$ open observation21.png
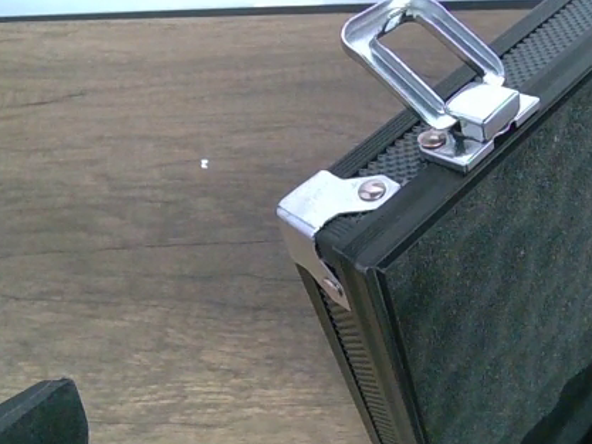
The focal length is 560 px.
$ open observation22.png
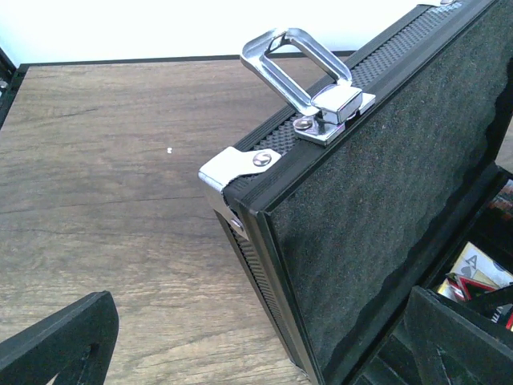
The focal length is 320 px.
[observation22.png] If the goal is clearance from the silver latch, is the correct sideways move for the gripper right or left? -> Left
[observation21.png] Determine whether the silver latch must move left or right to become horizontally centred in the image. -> Left
